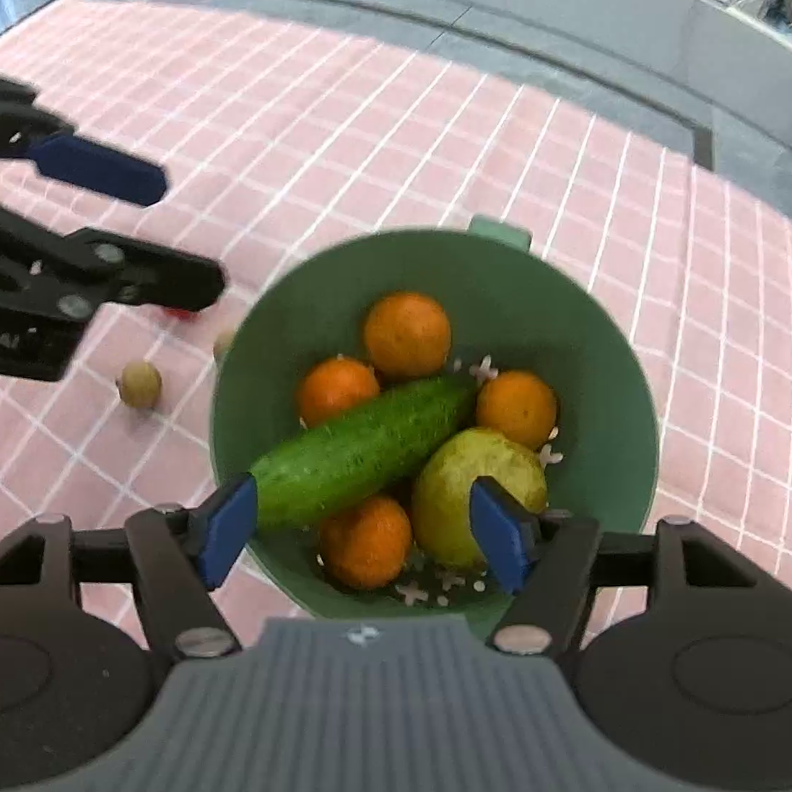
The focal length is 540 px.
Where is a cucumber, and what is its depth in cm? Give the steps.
Pixel: (359, 453)
Endpoints: (345, 410), (385, 488)
Size in the image = sqrt((385 - 345)**2 + (488 - 410)**2) = 88 px
Physical size ~ 3.8 cm
Depth = focal length * physical size / size in the image = 540 * 3.8 / 88 = 23.3 cm
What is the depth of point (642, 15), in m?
1.17
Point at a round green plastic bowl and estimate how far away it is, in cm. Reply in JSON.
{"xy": [627, 391], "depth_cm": 23.7}
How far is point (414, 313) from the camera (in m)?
0.27
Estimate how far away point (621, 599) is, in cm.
25.2
